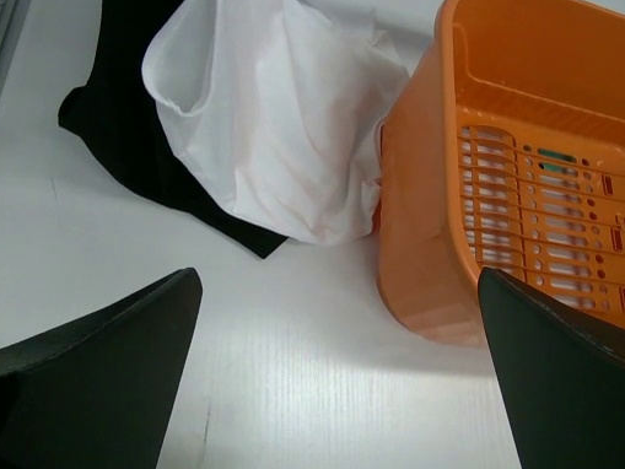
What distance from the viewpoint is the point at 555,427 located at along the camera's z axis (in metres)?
0.095

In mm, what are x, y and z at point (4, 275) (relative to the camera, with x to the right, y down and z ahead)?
(-220, 29, 356)

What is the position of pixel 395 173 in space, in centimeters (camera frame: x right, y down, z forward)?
(6.7, -4.9, 38.1)

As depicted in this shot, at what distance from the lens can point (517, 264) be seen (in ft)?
1.469

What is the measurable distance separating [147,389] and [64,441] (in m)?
0.032

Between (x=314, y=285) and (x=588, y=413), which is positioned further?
(x=314, y=285)

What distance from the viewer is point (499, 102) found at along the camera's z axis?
1.554 ft

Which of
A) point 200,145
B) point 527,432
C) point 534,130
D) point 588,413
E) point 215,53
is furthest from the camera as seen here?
point 534,130

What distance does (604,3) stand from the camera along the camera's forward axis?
64.2 cm

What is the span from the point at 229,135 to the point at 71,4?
24.8cm

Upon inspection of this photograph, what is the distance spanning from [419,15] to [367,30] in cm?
7.6

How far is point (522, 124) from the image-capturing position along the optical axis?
0.498 m

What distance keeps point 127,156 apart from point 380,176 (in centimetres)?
21.0

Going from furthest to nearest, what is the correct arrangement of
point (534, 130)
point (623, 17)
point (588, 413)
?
point (534, 130)
point (623, 17)
point (588, 413)

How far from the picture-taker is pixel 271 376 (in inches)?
14.95

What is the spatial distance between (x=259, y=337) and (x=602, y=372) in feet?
1.072

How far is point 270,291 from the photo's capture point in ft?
1.309

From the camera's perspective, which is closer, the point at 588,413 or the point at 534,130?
the point at 588,413

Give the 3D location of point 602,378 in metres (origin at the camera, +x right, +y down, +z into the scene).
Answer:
(0.048, 0.024, 0.077)

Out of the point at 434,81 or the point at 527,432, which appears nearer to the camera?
the point at 527,432

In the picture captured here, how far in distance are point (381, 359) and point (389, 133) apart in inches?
7.62

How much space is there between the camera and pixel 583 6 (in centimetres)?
36.4

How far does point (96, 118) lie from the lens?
1.038 feet
